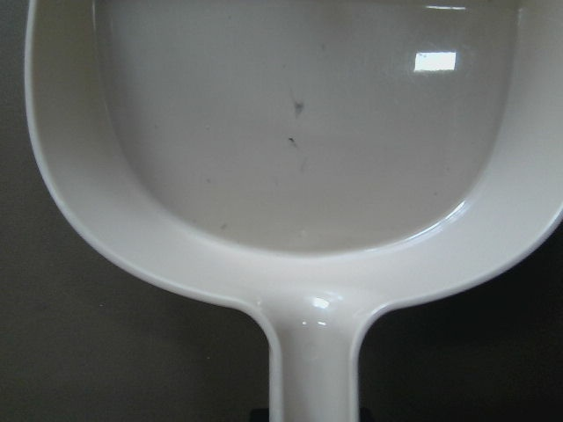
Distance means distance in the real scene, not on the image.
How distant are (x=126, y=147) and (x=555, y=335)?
0.770 ft

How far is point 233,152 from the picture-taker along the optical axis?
0.644 ft

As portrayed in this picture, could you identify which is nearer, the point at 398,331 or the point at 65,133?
the point at 65,133

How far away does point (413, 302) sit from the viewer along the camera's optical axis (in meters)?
0.165

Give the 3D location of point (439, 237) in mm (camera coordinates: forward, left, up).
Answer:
(200, -77, -12)

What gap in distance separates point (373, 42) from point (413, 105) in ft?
0.122

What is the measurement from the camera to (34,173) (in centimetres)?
19.8

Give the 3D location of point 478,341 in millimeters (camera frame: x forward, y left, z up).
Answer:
(208, -100, -65)

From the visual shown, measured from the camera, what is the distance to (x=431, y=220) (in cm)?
20.8

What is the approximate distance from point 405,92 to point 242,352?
153 mm

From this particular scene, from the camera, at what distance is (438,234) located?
0.665ft

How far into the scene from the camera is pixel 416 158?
0.207 m

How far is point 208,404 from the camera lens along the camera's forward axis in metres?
0.203

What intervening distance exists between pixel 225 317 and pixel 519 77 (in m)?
0.191

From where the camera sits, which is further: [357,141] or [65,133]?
[357,141]

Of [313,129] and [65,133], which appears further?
[313,129]

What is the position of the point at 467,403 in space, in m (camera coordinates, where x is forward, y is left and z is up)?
(0.208, -0.094, -0.097)

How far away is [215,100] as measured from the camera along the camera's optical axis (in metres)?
0.195

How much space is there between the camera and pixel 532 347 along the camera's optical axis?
0.687 ft

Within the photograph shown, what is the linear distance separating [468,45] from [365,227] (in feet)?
0.347

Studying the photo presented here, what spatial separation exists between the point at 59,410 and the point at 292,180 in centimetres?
16.1
